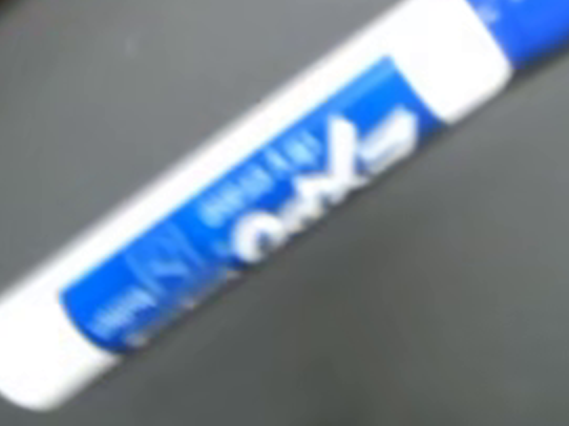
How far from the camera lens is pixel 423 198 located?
126 millimetres

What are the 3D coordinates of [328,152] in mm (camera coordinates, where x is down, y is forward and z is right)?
(-9, 108, 7)

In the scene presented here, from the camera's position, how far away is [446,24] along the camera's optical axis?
0.101m

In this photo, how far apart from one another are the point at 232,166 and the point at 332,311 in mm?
38

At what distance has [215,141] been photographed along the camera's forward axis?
0.128m

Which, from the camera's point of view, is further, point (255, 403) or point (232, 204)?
point (255, 403)

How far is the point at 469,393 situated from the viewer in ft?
0.450

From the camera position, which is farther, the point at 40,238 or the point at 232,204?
the point at 40,238

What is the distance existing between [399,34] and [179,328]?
0.071 meters

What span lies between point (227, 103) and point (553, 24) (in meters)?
0.055

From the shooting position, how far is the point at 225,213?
11.4 cm

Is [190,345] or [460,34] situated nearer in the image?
[460,34]

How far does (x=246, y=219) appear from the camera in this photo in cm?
11.4

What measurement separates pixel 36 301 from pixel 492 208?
0.255ft

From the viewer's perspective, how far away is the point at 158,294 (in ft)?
0.396

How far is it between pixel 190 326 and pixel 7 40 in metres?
0.061

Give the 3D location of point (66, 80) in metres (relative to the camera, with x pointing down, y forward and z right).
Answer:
(-0.023, 0.128, -0.038)

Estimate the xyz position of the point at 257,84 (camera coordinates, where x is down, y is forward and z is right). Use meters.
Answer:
(-0.022, 0.123, -0.005)

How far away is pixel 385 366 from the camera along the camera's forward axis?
138 millimetres

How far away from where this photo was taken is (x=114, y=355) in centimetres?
12.8

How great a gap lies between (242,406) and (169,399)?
15 millimetres
